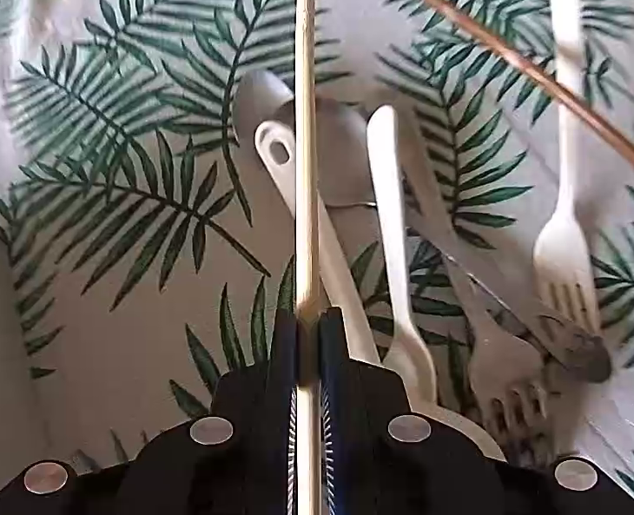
[request] depth of the spot at column 571, row 215
[reply] Looks like 20.1 cm.
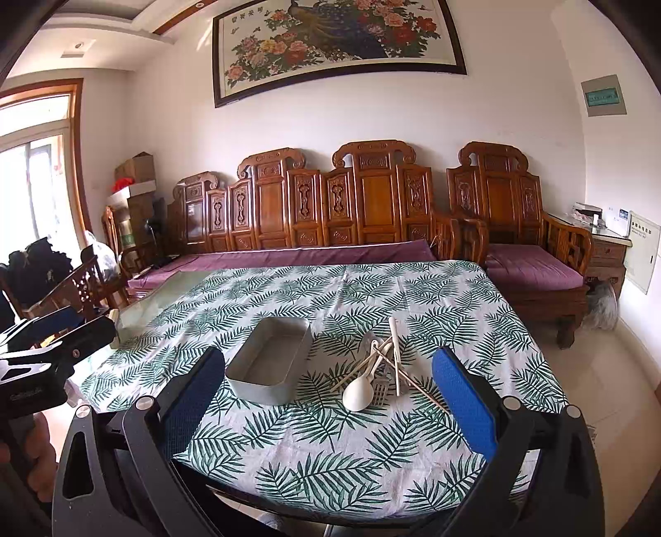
[request] depth of the spot at column 186, row 382
[reply] Looks like 8.0 cm.
